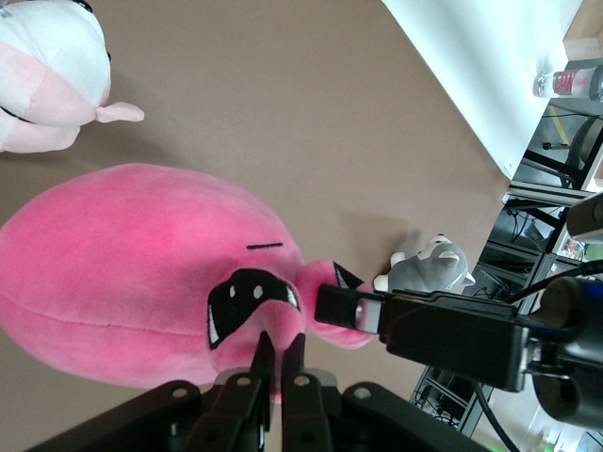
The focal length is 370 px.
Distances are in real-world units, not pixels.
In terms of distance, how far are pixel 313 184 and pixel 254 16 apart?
11.42 inches

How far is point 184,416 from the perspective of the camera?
4.21 inches

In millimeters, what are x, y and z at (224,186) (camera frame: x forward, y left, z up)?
(224, 49, 26)

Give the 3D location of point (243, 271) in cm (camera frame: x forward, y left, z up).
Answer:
(17.3, 2.9, -2.0)

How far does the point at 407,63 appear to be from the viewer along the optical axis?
0.751 meters

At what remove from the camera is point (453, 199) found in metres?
0.985

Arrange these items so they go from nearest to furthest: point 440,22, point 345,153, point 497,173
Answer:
point 345,153 → point 440,22 → point 497,173

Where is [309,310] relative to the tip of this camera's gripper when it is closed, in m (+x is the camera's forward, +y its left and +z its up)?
(0.061, -0.013, 0.013)

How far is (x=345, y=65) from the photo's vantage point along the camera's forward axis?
0.660m

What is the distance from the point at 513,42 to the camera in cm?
95.7

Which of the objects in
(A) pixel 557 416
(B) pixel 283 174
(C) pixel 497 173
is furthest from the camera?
(C) pixel 497 173

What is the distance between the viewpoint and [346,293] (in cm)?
22.1

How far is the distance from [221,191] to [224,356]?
97 millimetres

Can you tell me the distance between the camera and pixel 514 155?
3.689ft

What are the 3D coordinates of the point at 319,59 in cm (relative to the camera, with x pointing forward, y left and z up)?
(62.6, -2.6, 29.3)

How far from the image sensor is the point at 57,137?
38.7cm

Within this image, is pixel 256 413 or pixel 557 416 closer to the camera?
pixel 256 413

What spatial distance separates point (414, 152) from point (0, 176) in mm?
743

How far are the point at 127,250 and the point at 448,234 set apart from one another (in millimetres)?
970

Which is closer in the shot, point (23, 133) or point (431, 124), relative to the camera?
point (23, 133)

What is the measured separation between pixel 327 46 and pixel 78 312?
0.594 metres

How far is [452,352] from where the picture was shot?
19.6 centimetres

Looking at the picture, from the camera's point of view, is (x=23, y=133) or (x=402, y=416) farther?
(x=23, y=133)

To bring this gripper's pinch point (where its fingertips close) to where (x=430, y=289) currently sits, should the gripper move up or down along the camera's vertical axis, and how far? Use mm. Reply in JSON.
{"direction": "down", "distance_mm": 69}

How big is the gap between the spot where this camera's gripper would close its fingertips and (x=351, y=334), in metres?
0.076

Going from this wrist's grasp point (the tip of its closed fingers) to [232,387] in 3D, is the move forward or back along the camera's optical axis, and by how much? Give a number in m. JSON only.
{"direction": "back", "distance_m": 0.049}

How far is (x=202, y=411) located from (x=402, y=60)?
784 mm
